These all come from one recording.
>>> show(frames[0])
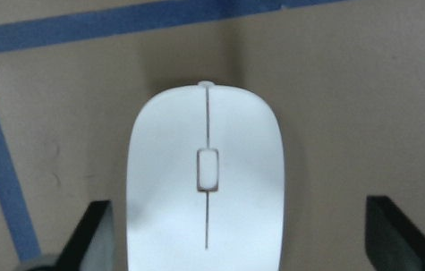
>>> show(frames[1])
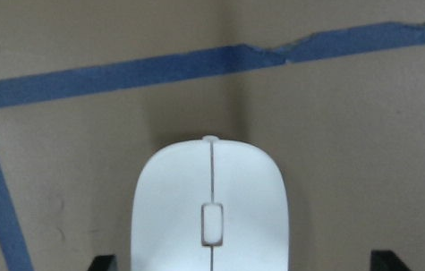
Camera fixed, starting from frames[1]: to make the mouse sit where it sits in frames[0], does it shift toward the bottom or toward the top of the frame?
toward the top
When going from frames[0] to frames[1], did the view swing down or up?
up
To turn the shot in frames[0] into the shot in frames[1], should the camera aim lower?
no
